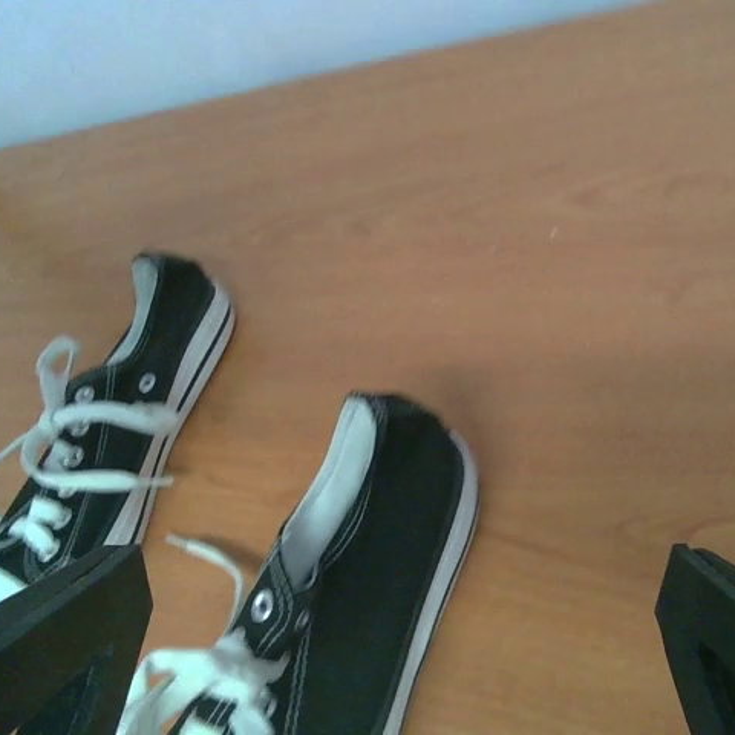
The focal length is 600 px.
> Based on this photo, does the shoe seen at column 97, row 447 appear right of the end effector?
nope
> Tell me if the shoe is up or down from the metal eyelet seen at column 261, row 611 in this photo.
up
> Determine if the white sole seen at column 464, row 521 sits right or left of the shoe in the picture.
right
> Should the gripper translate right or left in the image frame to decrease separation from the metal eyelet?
left
